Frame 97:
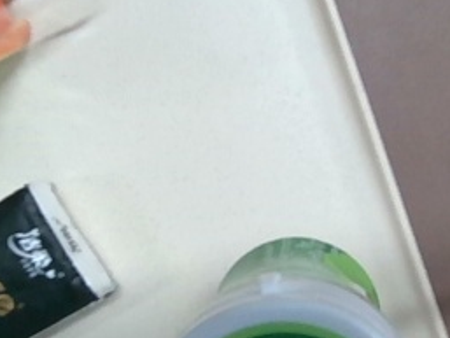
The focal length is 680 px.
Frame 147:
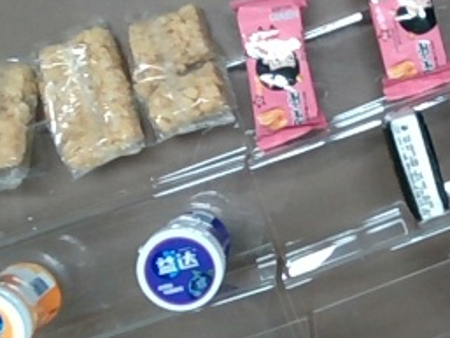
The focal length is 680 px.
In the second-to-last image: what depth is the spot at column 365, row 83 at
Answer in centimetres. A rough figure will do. 29 centimetres
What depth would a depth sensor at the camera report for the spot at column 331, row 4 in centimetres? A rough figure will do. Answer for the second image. 58 centimetres
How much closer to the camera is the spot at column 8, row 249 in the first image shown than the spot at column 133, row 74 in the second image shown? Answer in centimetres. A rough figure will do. 30 centimetres
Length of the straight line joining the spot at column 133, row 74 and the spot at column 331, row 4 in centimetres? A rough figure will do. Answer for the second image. 18 centimetres
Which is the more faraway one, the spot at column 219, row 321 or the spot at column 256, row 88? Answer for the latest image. The spot at column 219, row 321
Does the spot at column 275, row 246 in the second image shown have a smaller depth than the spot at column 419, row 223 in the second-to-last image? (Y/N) N
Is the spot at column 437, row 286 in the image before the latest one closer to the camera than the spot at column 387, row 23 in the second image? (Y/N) Y
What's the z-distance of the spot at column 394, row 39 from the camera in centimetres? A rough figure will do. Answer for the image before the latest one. 28 centimetres
